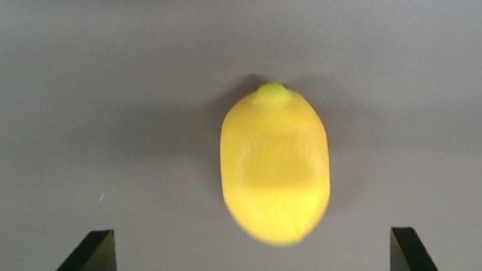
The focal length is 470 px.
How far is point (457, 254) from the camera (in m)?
0.307
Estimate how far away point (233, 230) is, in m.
0.301
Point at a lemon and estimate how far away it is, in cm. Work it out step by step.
Location: (274, 149)
Edges: (275, 83), (275, 243)
Size in the image = 243 - 83 = 160 px
True size ≈ 8.5 cm
Distance from the camera = focal length * true size / size in the image = 470 * 8.5 / 160 = 25.0 cm
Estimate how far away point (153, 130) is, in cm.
28.3
